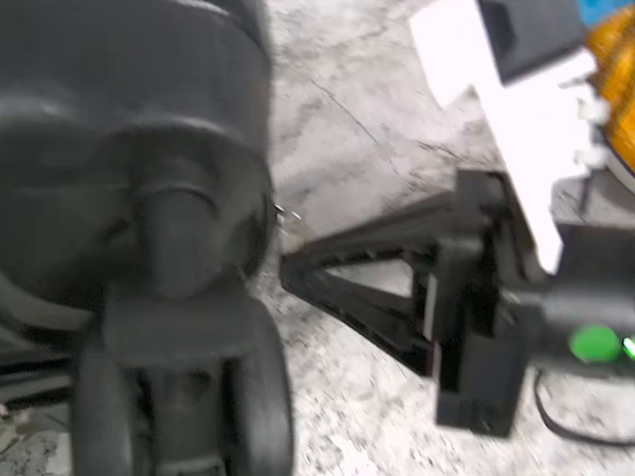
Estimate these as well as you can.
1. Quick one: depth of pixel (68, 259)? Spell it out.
Four inches
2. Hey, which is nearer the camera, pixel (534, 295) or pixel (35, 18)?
Pixel (35, 18)
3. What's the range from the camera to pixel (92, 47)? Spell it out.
Four inches
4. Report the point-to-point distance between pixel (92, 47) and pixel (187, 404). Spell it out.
Three inches
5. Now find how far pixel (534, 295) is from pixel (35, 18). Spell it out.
Six inches
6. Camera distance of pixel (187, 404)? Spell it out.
Four inches
